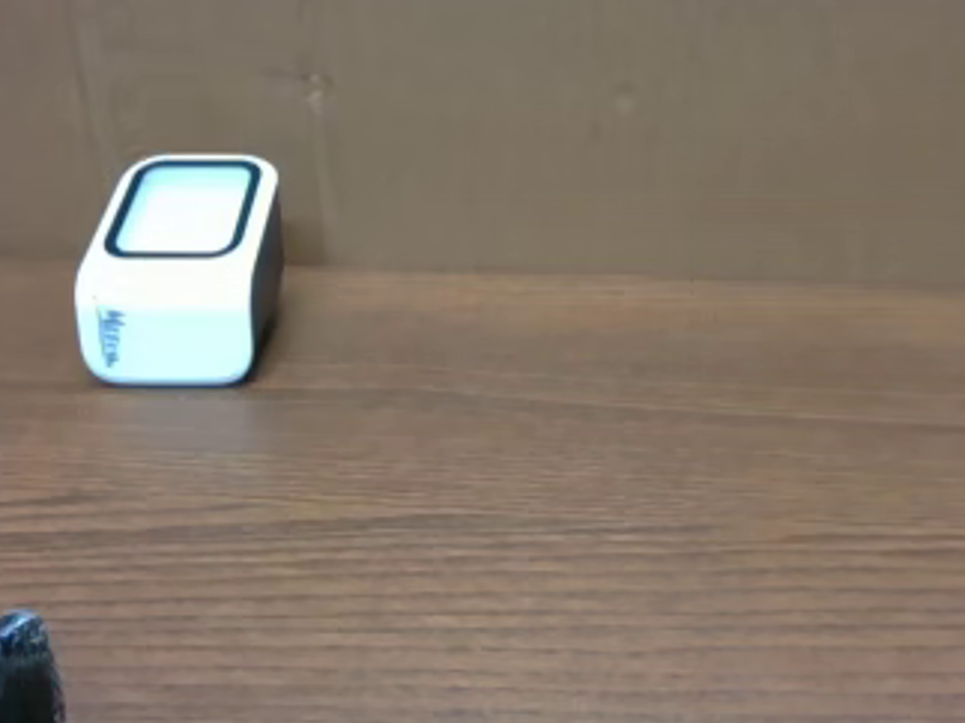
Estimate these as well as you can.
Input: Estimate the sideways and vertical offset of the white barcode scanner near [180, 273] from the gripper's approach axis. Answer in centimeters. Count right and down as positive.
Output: [-17.4, 11.4]
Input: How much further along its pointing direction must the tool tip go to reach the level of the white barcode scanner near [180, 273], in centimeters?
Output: 38.1
